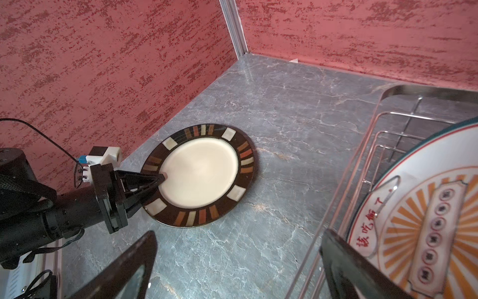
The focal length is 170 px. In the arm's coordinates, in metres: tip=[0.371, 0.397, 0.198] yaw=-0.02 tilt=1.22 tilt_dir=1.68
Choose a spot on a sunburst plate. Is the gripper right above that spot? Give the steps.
Sunburst plate: pixel (426, 220)
Spot straight below the gripper: (281, 276)
Error right in the picture ≈ 0.138 m
Error up in the picture ≈ 0.023 m
Picture right, in the arm's axes = (cos(yaw), sin(yaw)) = (cos(-0.02), sin(-0.02)) = (1.000, -0.020)
Picture up, in the arm's axes = (-sin(yaw), cos(yaw)) = (0.020, 1.000)
Move = error right × picture right + error up × picture up = 0.138 × (1.000, -0.020) + 0.023 × (0.020, 1.000) = (0.138, 0.020) m
Goal = tip + move = (0.371, 0.397) + (0.138, 0.020) = (0.509, 0.417) m
Length of the move = √(0.138² + 0.020²) = 0.139 m
Lined up (within 0.02 m)? 0.139 ≥ 0.02, so no
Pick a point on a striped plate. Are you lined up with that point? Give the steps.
Striped plate: pixel (199, 173)
Spot straight below the gripper: (281, 276)
Error right in the picture ≈ -0.129 m
Error up in the picture ≈ 0.161 m
Picture right, in the arm's axes = (cos(yaw), sin(yaw)) = (cos(-0.02), sin(-0.02)) = (1.000, -0.020)
Picture up, in the arm's axes = (-sin(yaw), cos(yaw)) = (0.020, 1.000)
Move = error right × picture right + error up × picture up = -0.129 × (1.000, -0.020) + 0.161 × (0.020, 1.000) = (-0.126, 0.164) m
Goal = tip + move = (0.371, 0.397) + (-0.126, 0.164) = (0.245, 0.561) m
Length of the move = √((-0.126)² + 0.164²) = 0.207 m
Lined up (within 0.02 m)? 0.207 ≥ 0.02, so no
